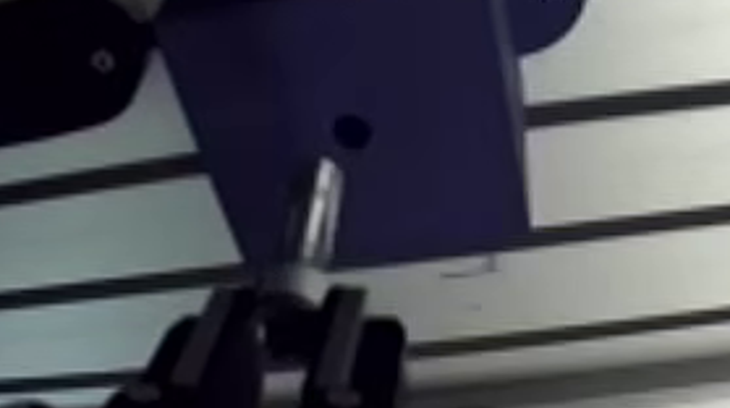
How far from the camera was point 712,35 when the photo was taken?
283mm

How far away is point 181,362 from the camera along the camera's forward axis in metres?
0.151

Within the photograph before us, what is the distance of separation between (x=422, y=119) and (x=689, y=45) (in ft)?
0.348

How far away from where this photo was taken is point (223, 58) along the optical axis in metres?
0.221

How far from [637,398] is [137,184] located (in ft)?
0.668

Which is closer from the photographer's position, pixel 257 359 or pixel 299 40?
pixel 257 359

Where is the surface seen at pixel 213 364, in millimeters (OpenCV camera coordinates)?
(-23, 24, 149)

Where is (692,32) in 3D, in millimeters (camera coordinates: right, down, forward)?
(96, -51, 283)

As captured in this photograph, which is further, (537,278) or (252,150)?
(537,278)

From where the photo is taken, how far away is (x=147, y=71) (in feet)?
1.012

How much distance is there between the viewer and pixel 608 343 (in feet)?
1.221

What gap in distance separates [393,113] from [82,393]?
0.248 metres

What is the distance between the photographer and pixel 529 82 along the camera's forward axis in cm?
30.0

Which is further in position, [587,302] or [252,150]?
[587,302]

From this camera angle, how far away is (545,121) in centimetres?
31.1

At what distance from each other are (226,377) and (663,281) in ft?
0.764

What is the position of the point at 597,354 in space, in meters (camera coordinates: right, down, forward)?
(0.089, 0.058, 0.375)

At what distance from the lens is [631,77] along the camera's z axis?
0.969ft

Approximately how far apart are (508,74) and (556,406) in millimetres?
195

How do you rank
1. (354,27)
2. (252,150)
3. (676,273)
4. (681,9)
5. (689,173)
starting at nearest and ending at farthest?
(354,27) < (252,150) < (681,9) < (689,173) < (676,273)

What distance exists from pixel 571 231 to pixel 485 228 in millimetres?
104

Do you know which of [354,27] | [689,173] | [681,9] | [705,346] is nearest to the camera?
[354,27]

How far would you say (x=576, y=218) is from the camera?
0.331m
